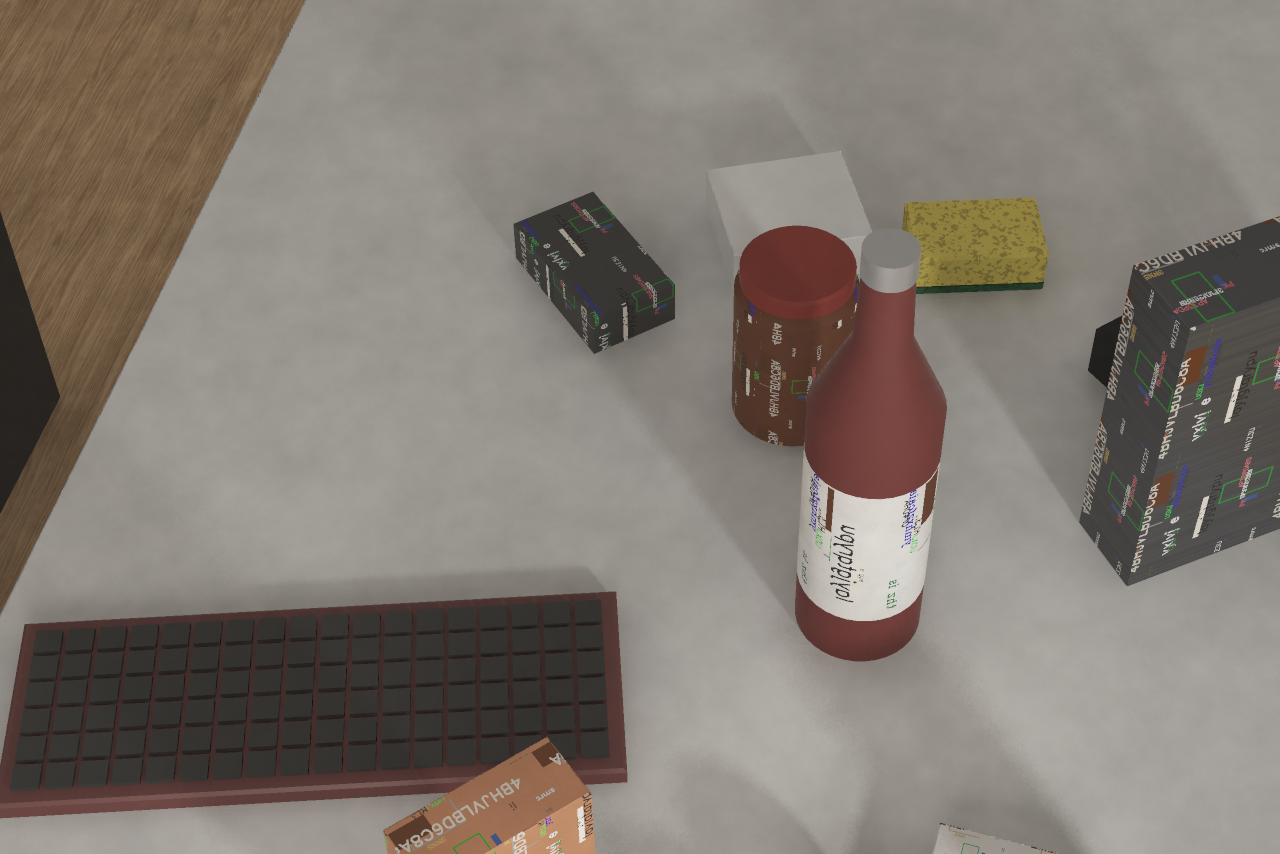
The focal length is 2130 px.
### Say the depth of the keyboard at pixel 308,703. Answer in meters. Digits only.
1.24

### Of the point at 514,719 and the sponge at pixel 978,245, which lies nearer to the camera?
point at 514,719

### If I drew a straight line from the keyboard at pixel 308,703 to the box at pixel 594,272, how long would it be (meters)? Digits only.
0.38

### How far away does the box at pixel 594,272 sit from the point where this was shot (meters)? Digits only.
1.45

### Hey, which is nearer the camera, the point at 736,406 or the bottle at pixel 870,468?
bottle at pixel 870,468

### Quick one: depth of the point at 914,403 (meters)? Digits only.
1.13

